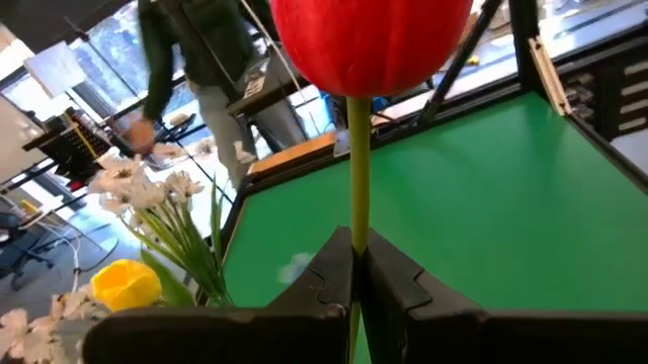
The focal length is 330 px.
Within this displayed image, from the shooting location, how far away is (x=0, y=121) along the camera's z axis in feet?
10.07

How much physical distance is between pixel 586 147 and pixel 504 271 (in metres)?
0.27

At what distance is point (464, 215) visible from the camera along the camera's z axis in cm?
53.0

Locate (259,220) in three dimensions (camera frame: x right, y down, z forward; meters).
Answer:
(-0.164, 0.088, 0.799)

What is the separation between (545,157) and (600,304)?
26.6cm

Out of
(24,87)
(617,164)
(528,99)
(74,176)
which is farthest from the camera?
(24,87)

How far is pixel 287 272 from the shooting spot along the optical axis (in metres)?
0.62

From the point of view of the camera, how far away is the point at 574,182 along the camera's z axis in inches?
18.95

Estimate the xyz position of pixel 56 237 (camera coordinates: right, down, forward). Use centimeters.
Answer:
(-313.1, 60.5, 374.8)

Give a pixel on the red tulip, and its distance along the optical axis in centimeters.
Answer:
(370, 41), 6.1 centimeters

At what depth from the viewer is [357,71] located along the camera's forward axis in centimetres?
6.5

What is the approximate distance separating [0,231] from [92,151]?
2172 millimetres

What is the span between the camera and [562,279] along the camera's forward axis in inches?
15.41

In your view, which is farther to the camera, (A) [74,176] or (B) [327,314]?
(A) [74,176]

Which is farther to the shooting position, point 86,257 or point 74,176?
point 86,257

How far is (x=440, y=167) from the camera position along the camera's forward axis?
64.3 centimetres

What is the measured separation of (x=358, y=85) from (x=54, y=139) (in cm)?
277.8

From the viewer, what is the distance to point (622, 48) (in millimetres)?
629
